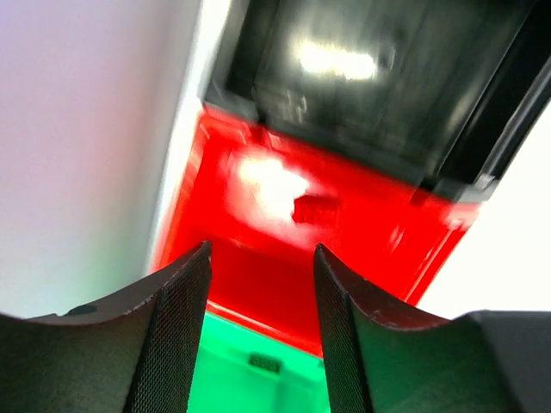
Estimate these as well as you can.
* **the spot at pixel (83, 116) to the red bin at (250, 285) dist:** 14.7 centimetres
* **the red bin at (250, 285) depth:** 23.9 centimetres
* **depth to the spot at pixel (83, 116):** 18.1 centimetres
* **d(the spot at pixel (80, 79), the spot at pixel (167, 126)):** 10.2 centimetres
* **direct distance the spot at pixel (198, 364)–the spot at pixel (233, 218):** 14.5 centimetres
* **more distant of the spot at pixel (198, 364) / the spot at pixel (421, 71):** the spot at pixel (198, 364)
* **spatial distance the spot at pixel (133, 350) to the spot at pixel (421, 71):** 23.0 centimetres
* **depth margin the spot at pixel (233, 218) over the spot at pixel (133, 350):** 20.7 centimetres
